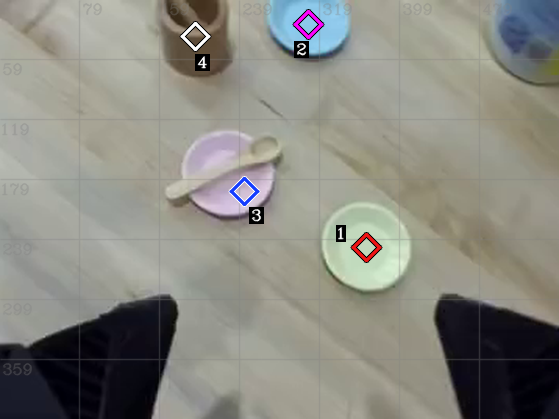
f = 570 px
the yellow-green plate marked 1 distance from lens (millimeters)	501
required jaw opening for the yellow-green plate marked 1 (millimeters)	81
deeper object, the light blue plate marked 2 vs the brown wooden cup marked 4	light blue plate
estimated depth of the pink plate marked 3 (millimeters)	494
